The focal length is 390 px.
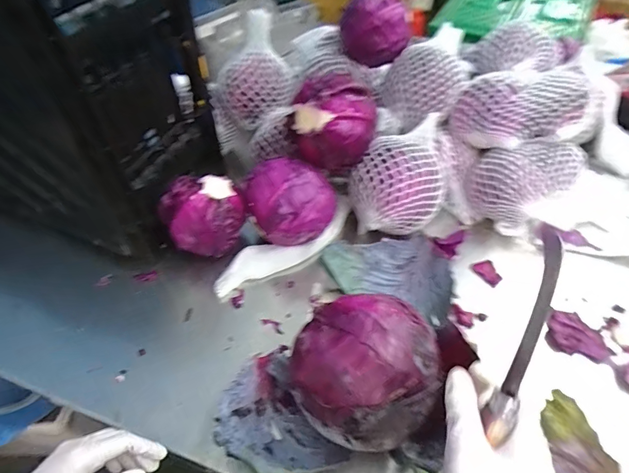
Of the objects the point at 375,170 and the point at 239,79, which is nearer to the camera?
the point at 375,170

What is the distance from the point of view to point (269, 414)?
0.434 metres

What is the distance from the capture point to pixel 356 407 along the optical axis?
0.331m

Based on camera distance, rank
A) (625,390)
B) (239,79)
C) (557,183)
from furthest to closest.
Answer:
(239,79) > (557,183) > (625,390)

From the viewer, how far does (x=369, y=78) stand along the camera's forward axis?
78.2 centimetres

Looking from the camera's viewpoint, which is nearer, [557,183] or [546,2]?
[557,183]

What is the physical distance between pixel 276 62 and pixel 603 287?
61.1 centimetres

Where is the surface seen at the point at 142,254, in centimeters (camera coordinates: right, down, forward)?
(-25.7, 2.7, 58.6)

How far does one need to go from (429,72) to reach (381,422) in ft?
1.613

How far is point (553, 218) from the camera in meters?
0.617

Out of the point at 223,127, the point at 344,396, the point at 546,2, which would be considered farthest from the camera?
the point at 546,2

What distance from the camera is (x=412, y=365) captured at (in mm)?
335

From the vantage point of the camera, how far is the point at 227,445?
36.3 cm

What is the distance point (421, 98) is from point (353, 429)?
473 millimetres

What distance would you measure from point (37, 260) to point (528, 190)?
0.782 m

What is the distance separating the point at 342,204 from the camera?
633mm

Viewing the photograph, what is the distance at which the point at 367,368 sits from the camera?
1.087 feet

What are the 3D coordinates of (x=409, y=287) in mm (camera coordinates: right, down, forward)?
(130, 71, 542)

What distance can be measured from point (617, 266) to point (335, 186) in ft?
1.446

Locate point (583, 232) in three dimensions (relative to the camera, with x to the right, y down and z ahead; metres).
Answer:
(0.409, -0.006, 0.597)

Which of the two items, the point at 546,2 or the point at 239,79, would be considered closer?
the point at 239,79

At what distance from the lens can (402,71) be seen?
0.606 metres

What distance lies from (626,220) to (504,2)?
108.9 centimetres
